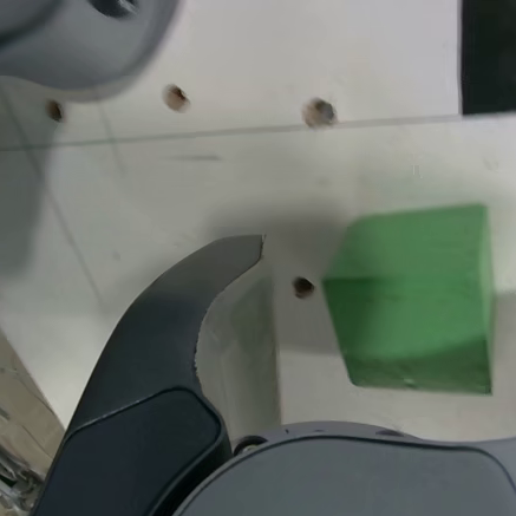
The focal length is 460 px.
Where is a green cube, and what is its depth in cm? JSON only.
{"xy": [415, 295], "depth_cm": 11.7}
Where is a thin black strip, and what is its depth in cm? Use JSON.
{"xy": [505, 53], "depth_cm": 11.4}
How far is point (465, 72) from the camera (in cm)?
12.0
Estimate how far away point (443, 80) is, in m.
0.12
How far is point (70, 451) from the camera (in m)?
0.07
